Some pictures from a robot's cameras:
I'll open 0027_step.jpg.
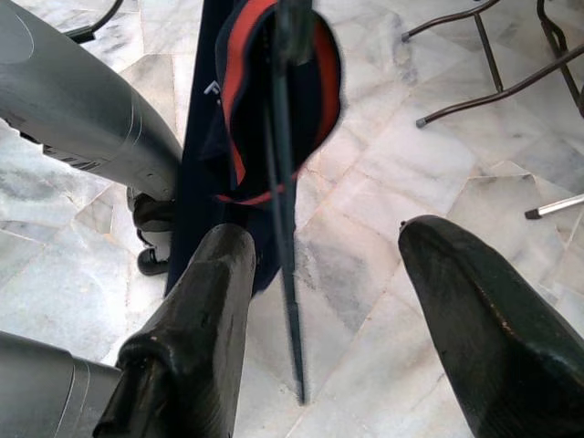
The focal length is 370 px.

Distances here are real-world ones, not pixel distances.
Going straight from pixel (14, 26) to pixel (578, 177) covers 132.8 cm.
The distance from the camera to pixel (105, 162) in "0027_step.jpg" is 36.0 cm.
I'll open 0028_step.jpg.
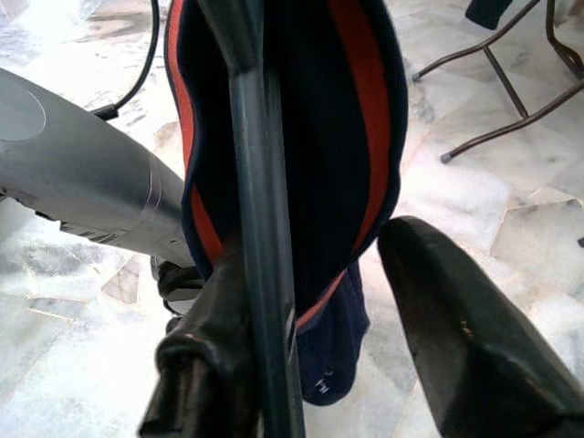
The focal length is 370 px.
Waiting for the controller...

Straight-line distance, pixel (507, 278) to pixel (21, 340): 112.2 cm.
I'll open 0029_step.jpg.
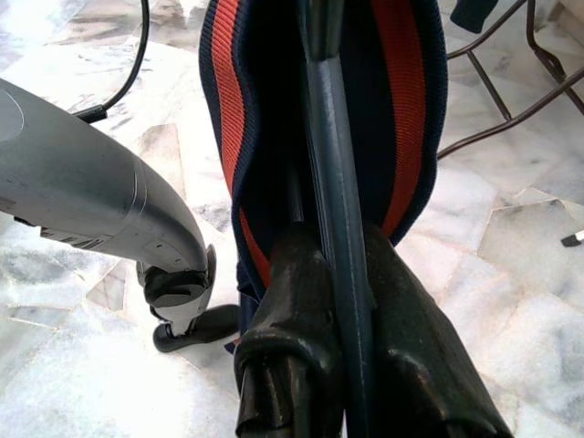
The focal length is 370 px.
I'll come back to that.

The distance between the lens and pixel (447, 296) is 84.6 cm.
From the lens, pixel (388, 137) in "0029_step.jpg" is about 10.3 cm away.
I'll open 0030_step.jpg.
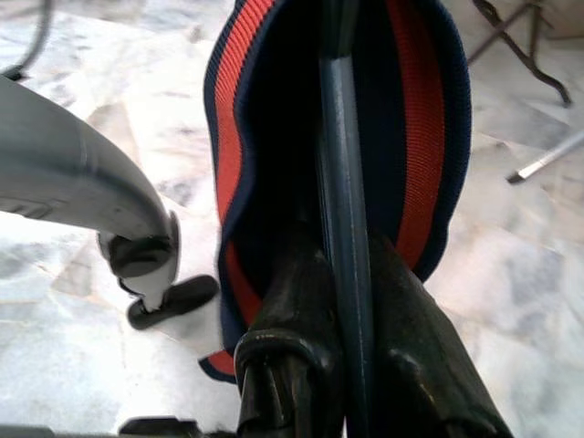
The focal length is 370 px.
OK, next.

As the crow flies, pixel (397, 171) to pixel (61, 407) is 84.4 cm.
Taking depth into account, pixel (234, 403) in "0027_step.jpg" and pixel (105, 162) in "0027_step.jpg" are 33.8 cm apart.
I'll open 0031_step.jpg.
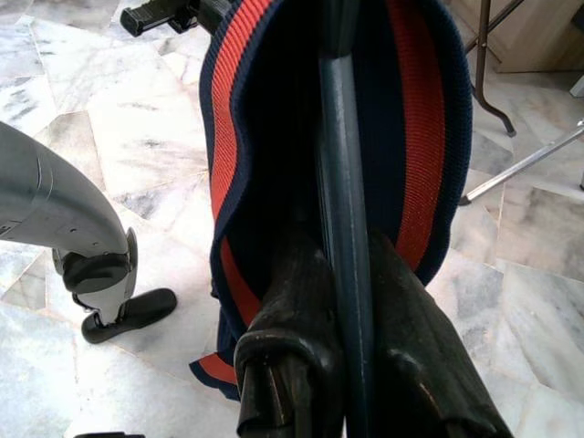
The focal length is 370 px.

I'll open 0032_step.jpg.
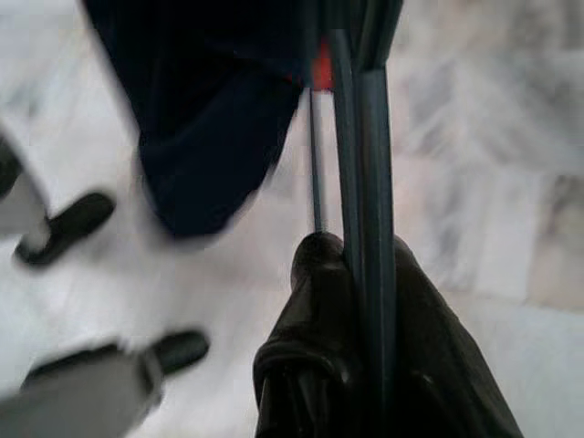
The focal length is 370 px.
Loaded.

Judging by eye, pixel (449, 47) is 89.5 cm from the camera.
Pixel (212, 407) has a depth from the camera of 62.5 cm.
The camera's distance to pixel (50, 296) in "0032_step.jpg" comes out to 65.3 cm.
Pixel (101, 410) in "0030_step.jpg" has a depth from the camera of 69.1 cm.
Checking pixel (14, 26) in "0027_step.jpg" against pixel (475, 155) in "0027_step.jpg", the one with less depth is pixel (14, 26) in "0027_step.jpg".
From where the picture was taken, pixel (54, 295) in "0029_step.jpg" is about 84.3 cm away.
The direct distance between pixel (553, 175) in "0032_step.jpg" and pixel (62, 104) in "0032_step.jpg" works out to 111.8 cm.
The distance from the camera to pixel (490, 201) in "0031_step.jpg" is 108.8 cm.
